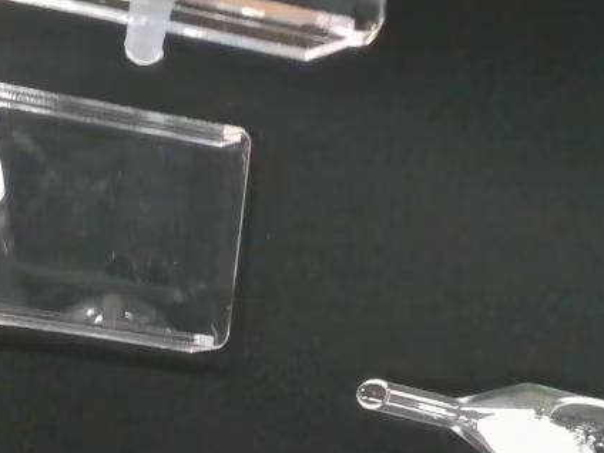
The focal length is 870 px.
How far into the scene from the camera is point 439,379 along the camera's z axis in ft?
1.133

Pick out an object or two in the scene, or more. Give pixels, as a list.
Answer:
- clear scoop [526,429]

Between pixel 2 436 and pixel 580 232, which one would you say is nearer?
pixel 2 436

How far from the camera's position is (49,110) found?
13.84 inches

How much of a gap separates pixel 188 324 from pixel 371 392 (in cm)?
7.5

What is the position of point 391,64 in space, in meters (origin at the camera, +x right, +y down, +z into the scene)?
(0.041, -0.074, 0.404)

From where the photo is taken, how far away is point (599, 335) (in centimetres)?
37.1

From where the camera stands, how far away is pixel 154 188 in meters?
0.348

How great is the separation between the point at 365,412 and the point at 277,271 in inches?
2.55

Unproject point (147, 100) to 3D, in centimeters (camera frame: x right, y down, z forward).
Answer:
(-6.5, -5.4, 36.6)

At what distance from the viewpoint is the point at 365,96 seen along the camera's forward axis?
0.393 m

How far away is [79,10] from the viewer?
167 mm

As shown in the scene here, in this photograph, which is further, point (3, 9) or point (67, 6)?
point (3, 9)

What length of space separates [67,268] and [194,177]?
0.212 ft

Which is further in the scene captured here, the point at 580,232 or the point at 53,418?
the point at 580,232

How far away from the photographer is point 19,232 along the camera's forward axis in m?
0.326

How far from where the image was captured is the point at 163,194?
34.8 centimetres

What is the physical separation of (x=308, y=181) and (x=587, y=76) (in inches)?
6.08
